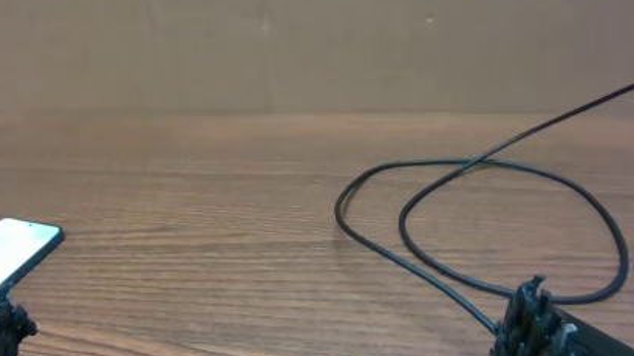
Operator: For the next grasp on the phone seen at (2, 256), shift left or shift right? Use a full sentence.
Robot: Horizontally, the phone seen at (2, 256) is offset from the gripper to the left.
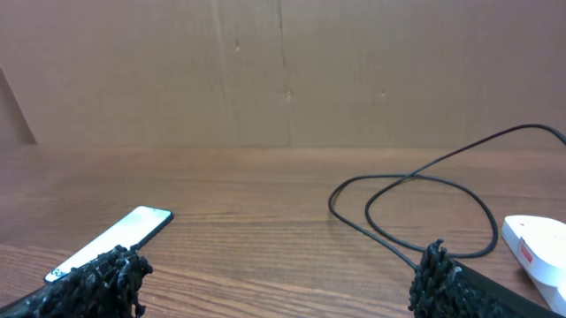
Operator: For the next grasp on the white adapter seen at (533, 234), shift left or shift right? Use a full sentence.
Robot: Horizontally, the white adapter seen at (533, 234) is offset from the gripper to the right.
